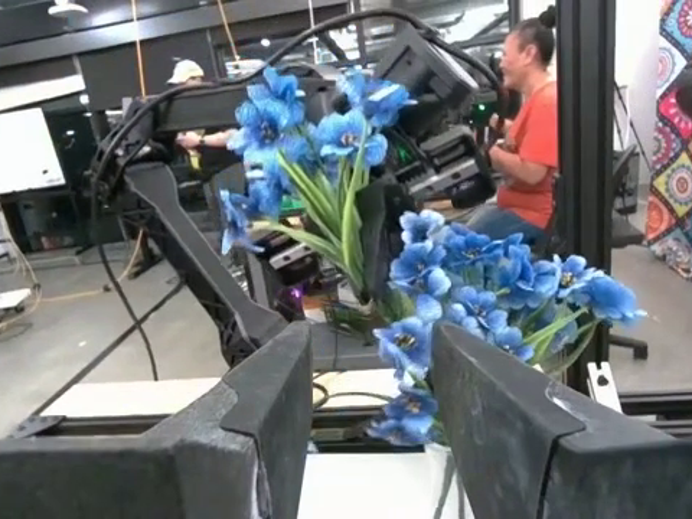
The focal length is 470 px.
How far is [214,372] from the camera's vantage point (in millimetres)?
2497

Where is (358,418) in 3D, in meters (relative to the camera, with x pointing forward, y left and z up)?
(0.577, -0.015, -0.197)

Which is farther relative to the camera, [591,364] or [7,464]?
[591,364]

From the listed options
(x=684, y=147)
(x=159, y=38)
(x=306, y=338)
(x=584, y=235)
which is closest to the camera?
(x=306, y=338)

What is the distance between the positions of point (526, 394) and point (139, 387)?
0.794 metres

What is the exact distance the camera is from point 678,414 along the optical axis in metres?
0.524

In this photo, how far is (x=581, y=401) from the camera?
0.225 ft

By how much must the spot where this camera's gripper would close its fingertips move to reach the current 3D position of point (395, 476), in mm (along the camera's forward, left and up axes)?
(387, -47, -212)

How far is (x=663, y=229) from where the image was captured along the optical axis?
10.226ft

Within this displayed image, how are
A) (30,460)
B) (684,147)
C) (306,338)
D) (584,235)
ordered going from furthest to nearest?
(684,147)
(584,235)
(306,338)
(30,460)

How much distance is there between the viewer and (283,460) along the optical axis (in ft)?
0.242

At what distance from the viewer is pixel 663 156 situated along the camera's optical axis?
9.956ft

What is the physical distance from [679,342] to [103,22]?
17.183 ft

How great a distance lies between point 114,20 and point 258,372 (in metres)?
5.416

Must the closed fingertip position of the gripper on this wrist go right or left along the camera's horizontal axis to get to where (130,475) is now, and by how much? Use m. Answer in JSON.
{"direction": "left", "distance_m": 0.023}

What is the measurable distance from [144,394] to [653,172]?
3455mm

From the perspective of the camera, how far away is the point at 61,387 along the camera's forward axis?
250.4 centimetres

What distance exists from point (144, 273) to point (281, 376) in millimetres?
4701

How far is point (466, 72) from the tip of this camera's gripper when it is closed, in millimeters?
314

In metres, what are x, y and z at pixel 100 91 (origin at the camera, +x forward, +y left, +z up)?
(4.592, 2.474, 1.690)

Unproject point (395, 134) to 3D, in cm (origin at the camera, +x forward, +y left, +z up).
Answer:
(33.9, -3.5, 9.0)

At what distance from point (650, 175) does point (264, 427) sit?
12.337 ft

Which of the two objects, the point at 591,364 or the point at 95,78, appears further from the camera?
the point at 95,78

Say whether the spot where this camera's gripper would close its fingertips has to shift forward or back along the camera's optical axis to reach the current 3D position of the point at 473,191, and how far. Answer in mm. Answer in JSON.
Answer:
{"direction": "forward", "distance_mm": 223}

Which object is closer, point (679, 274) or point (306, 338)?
point (306, 338)

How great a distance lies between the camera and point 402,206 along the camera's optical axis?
0.997ft

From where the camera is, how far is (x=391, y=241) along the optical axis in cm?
29.1
